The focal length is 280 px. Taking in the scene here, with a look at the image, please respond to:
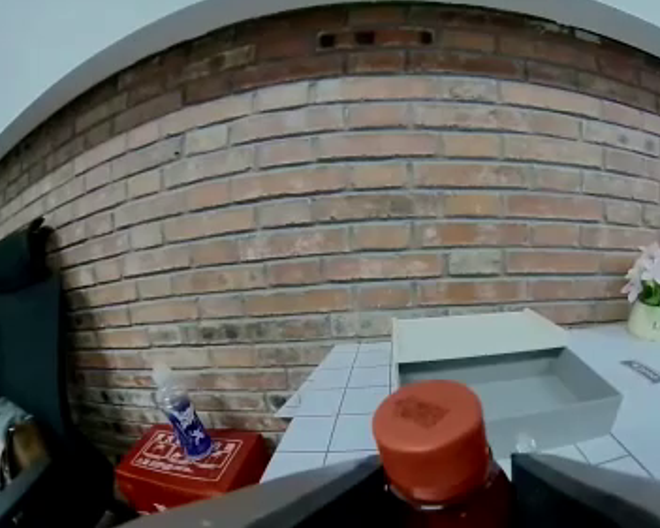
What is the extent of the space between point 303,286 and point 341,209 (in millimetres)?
172

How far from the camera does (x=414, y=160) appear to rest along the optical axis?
1.735ft

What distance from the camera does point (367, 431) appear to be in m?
0.298

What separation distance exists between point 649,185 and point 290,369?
95.3 cm

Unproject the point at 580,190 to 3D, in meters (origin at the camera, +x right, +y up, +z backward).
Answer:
(0.496, 0.183, -0.441)

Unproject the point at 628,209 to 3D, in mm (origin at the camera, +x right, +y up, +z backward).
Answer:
(636, 163, -407)

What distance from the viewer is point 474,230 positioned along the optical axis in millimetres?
509

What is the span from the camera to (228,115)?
61.7 cm

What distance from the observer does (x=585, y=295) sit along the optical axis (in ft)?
1.480

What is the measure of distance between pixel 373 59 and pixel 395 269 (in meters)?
0.428

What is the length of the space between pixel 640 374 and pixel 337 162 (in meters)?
0.663

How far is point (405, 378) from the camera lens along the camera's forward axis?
33.8cm

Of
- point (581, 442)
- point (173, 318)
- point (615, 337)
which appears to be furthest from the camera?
point (173, 318)

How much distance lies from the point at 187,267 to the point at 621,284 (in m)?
1.006

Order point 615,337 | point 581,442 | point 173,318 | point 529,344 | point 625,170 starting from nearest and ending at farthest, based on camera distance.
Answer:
1. point 581,442
2. point 529,344
3. point 615,337
4. point 625,170
5. point 173,318

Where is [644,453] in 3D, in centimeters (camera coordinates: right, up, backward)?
(29.5, -18.4, -12.2)

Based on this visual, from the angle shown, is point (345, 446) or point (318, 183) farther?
point (318, 183)

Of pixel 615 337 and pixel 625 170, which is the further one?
pixel 625 170

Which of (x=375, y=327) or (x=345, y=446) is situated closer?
(x=345, y=446)

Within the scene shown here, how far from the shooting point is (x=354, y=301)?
0.583m

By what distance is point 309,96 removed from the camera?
1.870 ft

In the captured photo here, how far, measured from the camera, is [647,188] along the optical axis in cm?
38.7

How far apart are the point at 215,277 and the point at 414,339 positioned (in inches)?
18.57
